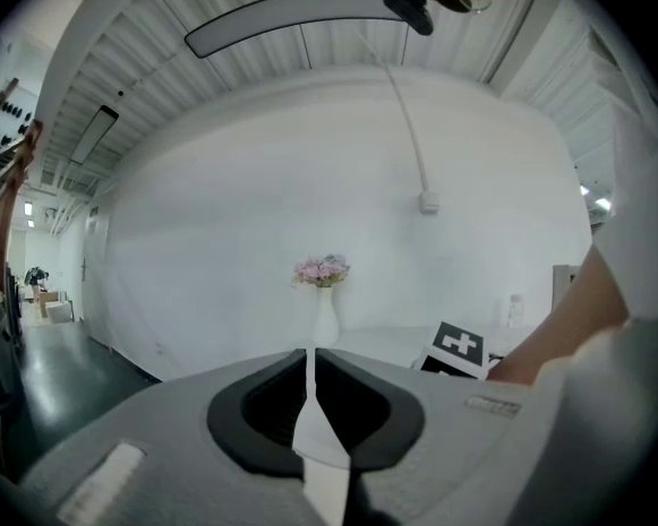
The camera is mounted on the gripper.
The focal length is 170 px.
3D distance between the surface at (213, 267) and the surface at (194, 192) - 56.7 centimetres
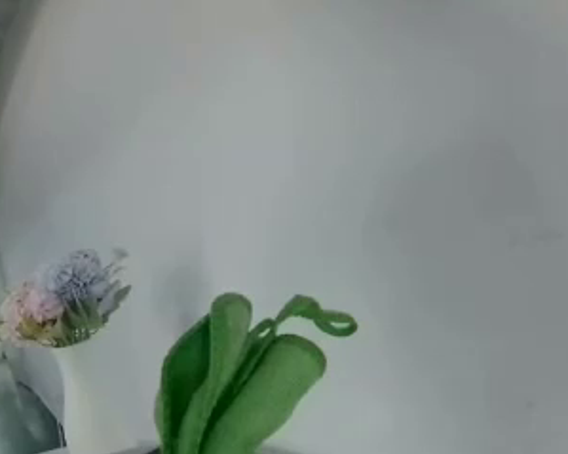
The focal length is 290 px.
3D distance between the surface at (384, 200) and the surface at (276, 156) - 12.9 centimetres
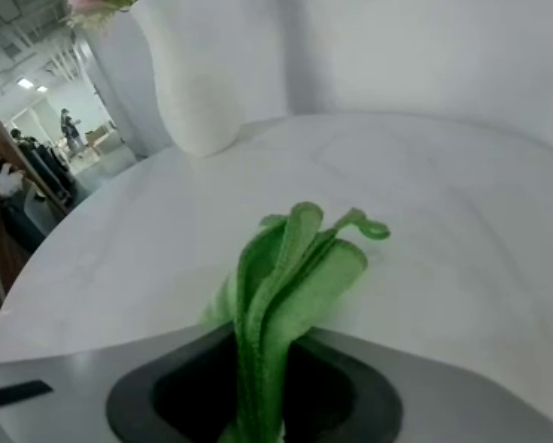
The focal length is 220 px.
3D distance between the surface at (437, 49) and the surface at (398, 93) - 7.5 centimetres
